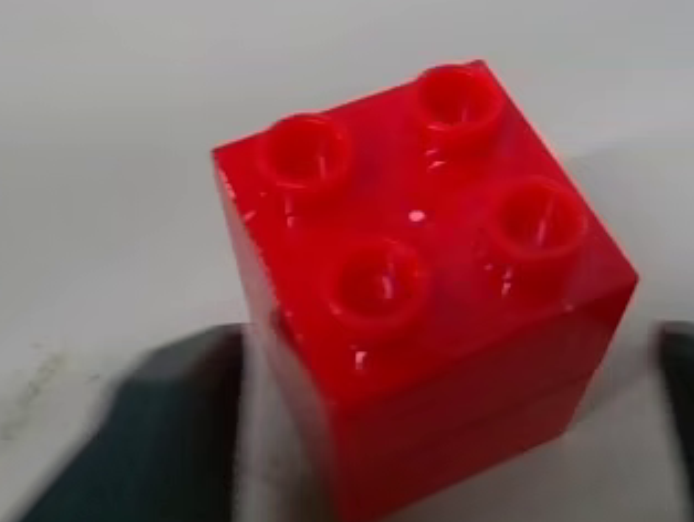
Range to the red cube at pixel column 425, row 282 in centimetres? A rough figure will do.
8cm

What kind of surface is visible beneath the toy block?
A plain, whitish surface

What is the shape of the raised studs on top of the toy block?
The studs are round and hollow, like short cylinders.

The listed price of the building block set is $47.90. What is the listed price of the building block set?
$47.90

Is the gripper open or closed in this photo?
The gripper appears to be open, with its dark fingers apart on either side of the photo.

